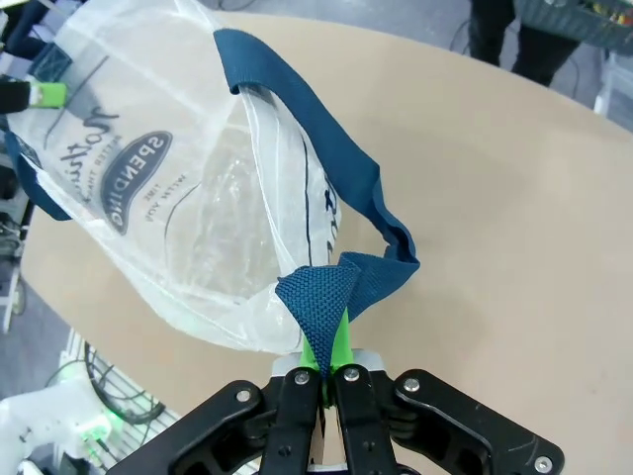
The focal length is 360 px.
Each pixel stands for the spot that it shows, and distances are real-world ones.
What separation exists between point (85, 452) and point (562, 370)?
0.90m

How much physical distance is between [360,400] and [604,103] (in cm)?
160.5

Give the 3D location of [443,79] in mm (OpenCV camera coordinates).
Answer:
(165, -216, 414)

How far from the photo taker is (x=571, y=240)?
353mm

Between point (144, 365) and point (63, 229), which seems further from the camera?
point (63, 229)

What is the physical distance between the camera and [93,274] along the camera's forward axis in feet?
1.69

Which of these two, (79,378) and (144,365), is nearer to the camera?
(144,365)

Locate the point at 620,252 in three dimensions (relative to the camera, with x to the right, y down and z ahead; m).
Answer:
(0.380, 0.010, 0.332)

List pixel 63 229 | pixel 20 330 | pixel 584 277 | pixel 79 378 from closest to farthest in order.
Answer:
pixel 584 277 → pixel 63 229 → pixel 79 378 → pixel 20 330

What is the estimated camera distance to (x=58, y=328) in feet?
5.92

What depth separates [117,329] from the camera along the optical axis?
0.49 meters

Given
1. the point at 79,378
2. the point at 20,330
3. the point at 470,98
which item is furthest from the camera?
the point at 20,330

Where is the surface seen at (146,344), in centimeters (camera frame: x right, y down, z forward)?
(-25.2, 14.7, 47.5)

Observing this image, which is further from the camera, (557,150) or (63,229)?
(63,229)

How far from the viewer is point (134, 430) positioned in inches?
24.40

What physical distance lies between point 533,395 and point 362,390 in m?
0.37

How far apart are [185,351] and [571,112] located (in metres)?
0.62

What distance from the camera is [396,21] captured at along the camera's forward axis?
4.425 feet

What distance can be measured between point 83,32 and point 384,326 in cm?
44.4

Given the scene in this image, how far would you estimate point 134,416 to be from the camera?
62.0cm

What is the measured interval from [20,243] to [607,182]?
301.9 cm

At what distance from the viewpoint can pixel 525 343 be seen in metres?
0.35

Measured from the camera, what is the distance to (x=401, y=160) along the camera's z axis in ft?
1.36
